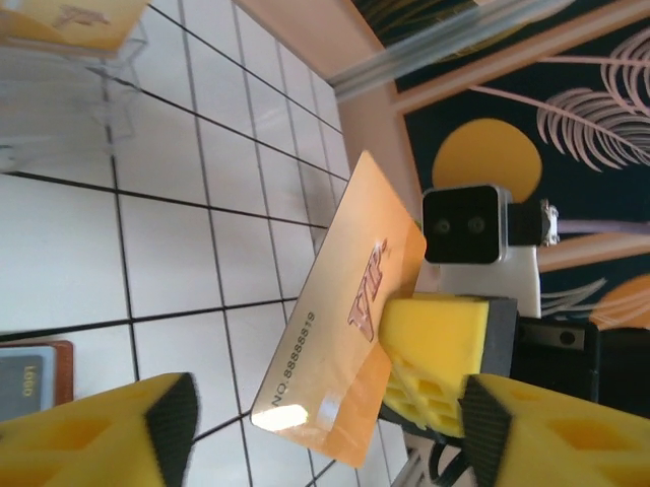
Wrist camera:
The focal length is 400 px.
> side-to-side offset of the grey credit card @ (27, 370) from fingertips
Answer in inches. Reply in plain English.
The left/right gap between the gripper fingers and the grey credit card @ (27, 370) measures 6.3 inches to the left.
> Please report the distance between the fingertips and the gold VIP card @ (323, 386). Answer in inches. Reply in plain English.
Straight-line range from the fingertips to the gold VIP card @ (323, 386): 0.7 inches.
> How far is the grey credit card @ (27, 370) beyond where the jaws currently end, along the gripper axis? Answer in inches. Reply in plain English.
For the fingertips to be even with the grey credit card @ (27, 370), the arm must advance 3.6 inches.
